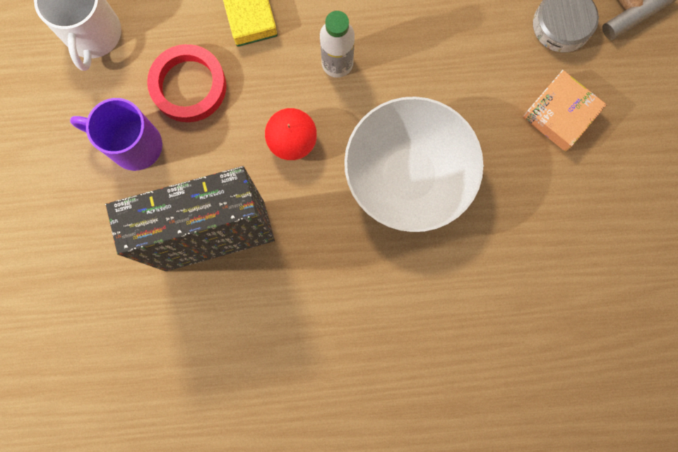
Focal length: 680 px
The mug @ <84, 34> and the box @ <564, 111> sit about 65.9cm from each other.
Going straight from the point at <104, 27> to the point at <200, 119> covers 17.7cm.
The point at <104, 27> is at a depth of 93.3cm.
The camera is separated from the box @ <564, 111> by 93.9cm.
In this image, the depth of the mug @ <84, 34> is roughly 91.3cm.
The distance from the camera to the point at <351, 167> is 90.9cm.
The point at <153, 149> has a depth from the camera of 92.9cm.
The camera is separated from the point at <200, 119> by 96.6cm.
